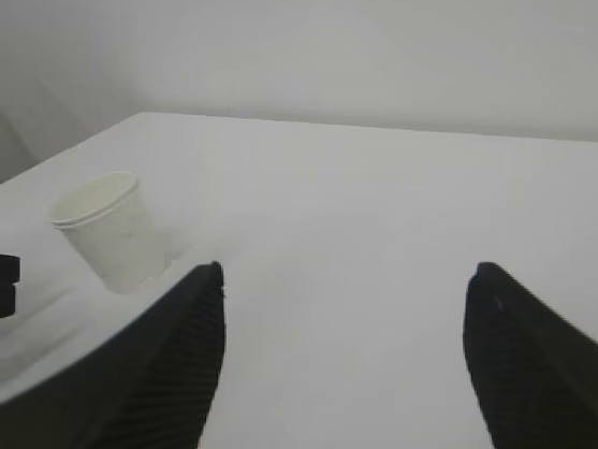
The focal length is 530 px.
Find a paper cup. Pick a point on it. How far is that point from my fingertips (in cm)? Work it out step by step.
Where the fingertips would meet: pixel (341, 282), depth ≈ 12.1 cm
Paper cup: pixel (103, 218), depth ≈ 40.3 cm
Ahead = object depth - fingertip depth = 40.3 - 12.1 = 28.2 cm
Right of the fingertips ≈ -18.3 cm
Down from the fingertips ≈ 1.0 cm
Straight-line distance = √(ahead² + right² + down²) = √(28.2² + (-18.3)² + 1.0²) = 33.6 cm
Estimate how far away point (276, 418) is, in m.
0.302
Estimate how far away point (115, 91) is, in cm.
87.7
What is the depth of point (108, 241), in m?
0.414
